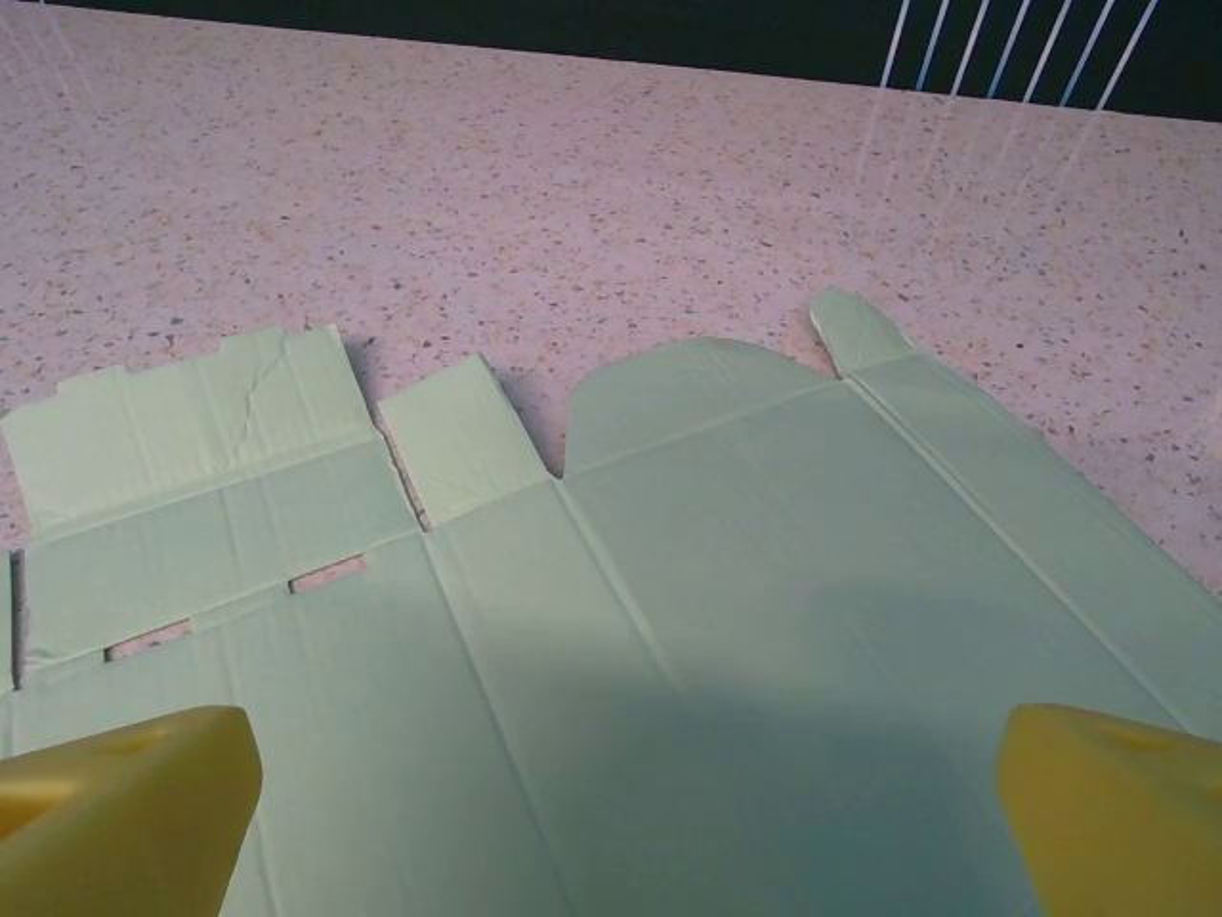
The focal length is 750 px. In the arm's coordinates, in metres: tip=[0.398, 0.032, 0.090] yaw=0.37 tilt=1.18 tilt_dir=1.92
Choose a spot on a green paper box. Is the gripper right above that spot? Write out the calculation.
Green paper box: pixel (671, 612)
Where the gripper would land: (610, 892)
Gap right in the picture ≈ 0.015 m
Gap up in the picture ≈ 0.065 m
Picture right, in the arm's axes = (cos(yaw), sin(yaw)) = (cos(0.37), sin(0.37)) = (0.932, 0.362)
Picture up, in the arm's axes = (-sin(yaw), cos(yaw)) = (-0.362, 0.932)
Move = gap right * picture right + gap up * picture up = 0.015 * (0.932, 0.362) + 0.065 * (-0.362, 0.932) = (-0.010, 0.066) m
New position = tip + move = (0.398, 0.032) + (-0.010, 0.066) = (0.388, 0.098) m
Distance to move = sqrt((-0.010)^2 + 0.066^2) = 0.067 m
Lined up (within 0.02 m)? 0.067 >= 0.02, so no
